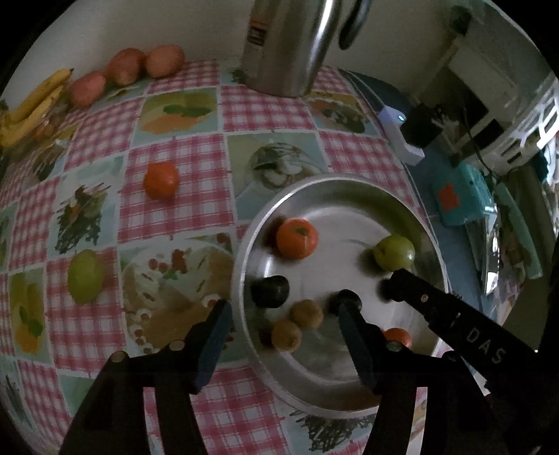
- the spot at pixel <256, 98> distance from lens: 25.9 cm
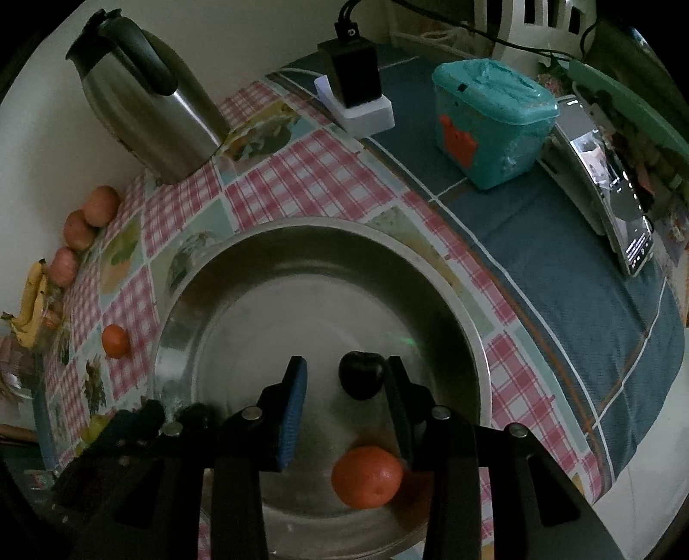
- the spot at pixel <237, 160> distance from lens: 24.9 cm
